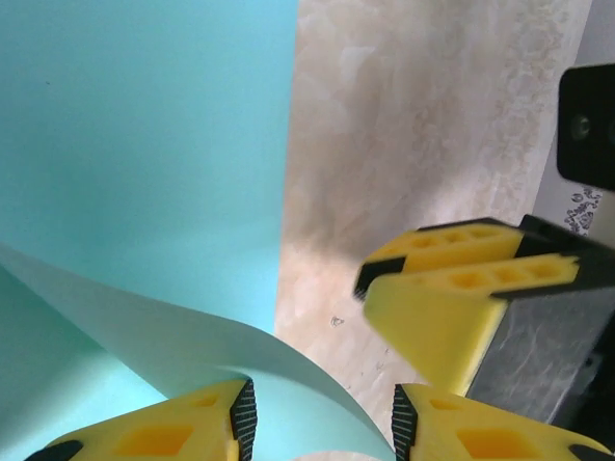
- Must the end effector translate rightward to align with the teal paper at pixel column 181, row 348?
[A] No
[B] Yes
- A
